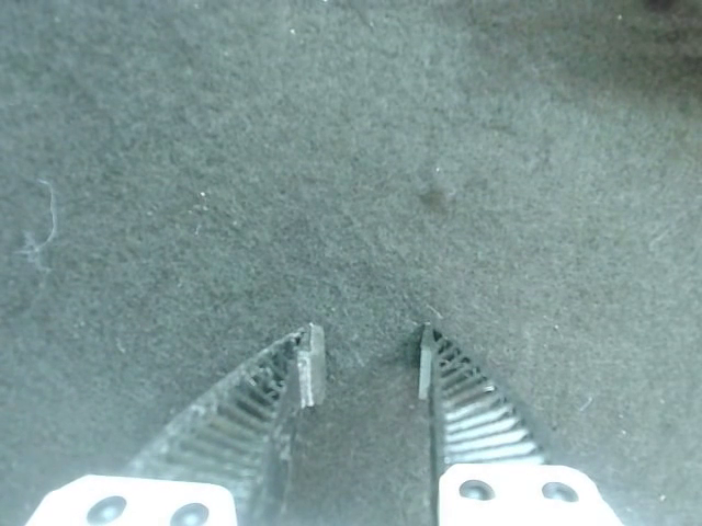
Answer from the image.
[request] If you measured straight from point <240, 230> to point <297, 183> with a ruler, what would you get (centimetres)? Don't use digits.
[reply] Two centimetres.
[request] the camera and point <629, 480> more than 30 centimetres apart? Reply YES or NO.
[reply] NO.
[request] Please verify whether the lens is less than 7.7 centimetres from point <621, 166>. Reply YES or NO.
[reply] NO.
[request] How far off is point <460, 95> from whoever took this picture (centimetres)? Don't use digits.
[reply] Fourteen centimetres.
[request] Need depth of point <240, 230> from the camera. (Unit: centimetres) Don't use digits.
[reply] Fifteen centimetres.
